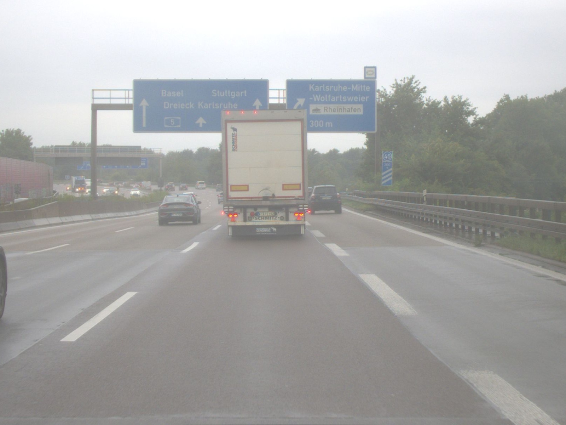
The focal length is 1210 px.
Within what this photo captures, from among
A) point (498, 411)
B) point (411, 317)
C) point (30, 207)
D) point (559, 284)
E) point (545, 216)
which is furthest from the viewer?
point (30, 207)

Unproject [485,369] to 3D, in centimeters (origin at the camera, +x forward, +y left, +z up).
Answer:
(1057, -176, -136)

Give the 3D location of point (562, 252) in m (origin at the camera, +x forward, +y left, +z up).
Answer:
(25.06, -5.76, -0.82)

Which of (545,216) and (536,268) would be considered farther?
(545,216)

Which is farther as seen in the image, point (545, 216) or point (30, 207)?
point (30, 207)

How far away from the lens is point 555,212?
91.1 ft

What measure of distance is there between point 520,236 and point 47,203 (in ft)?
116

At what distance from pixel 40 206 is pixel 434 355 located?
51287 millimetres

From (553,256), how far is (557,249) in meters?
0.89

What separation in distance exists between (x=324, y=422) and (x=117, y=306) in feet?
28.5

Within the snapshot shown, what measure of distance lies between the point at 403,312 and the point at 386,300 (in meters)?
1.55

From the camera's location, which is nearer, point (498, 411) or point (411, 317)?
point (498, 411)

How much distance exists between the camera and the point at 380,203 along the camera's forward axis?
7230 centimetres

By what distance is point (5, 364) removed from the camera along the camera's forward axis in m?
10.8

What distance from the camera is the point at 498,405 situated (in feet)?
28.3

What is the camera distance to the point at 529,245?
2825 cm

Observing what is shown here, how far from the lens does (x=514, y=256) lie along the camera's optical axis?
26.8m

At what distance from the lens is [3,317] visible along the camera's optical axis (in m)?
15.0

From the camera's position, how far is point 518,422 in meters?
8.17

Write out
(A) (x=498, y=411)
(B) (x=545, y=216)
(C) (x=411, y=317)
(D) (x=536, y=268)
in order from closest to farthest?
(A) (x=498, y=411) → (C) (x=411, y=317) → (D) (x=536, y=268) → (B) (x=545, y=216)

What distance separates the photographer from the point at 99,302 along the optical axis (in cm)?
1706

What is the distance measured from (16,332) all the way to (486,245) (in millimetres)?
19820

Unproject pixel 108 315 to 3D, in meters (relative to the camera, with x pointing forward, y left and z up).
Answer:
(15.00, 2.16, -1.26)
